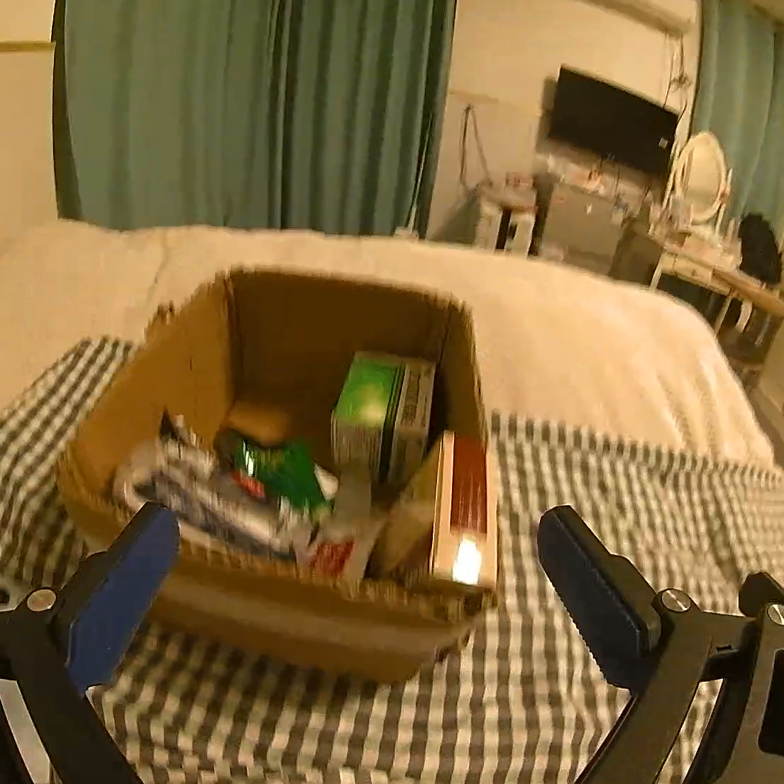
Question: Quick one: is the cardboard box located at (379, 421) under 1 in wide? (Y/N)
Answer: N.

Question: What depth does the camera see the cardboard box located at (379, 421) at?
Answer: Around 31.7 cm.

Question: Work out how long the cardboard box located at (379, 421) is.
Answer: It's 10.5 cm long.

